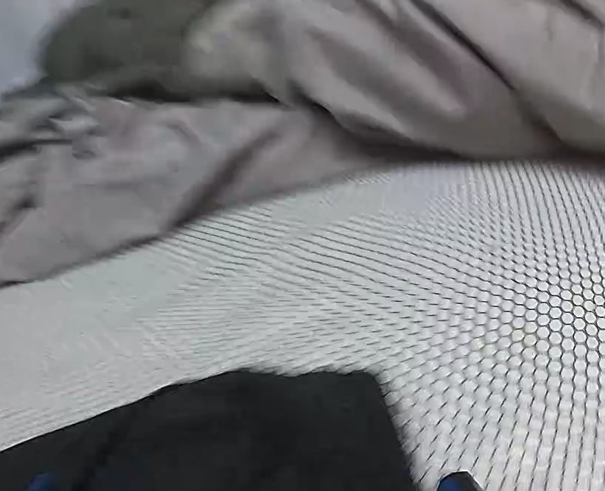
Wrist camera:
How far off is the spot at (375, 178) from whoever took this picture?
Around 17.8 in.
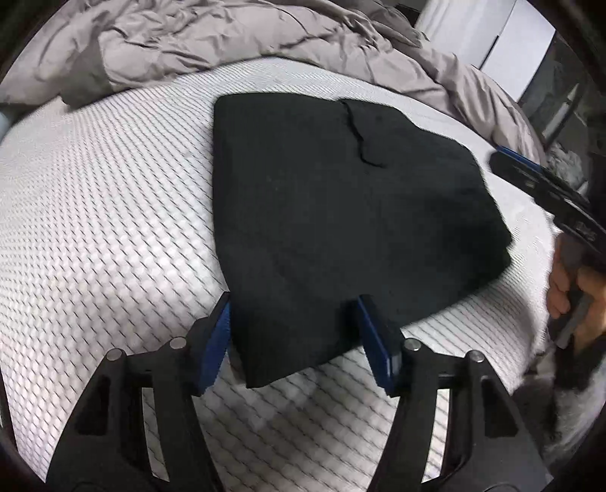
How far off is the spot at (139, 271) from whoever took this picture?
Around 5.2 in.
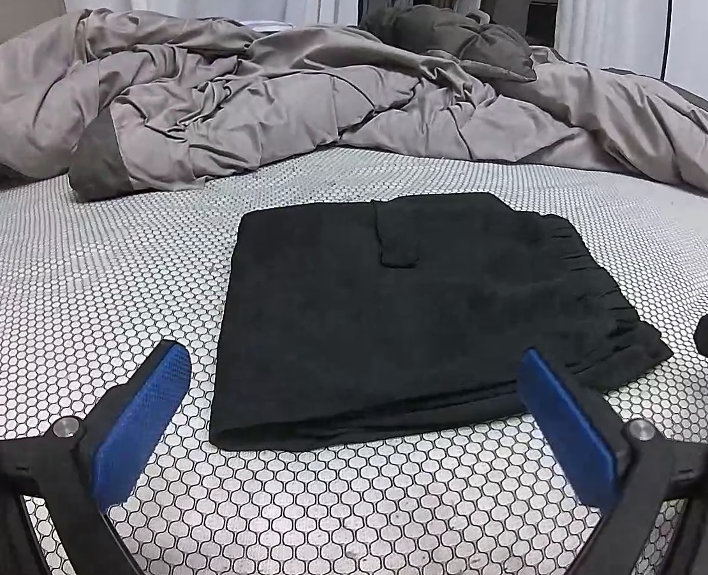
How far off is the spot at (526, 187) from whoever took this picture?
Around 24.0 in.
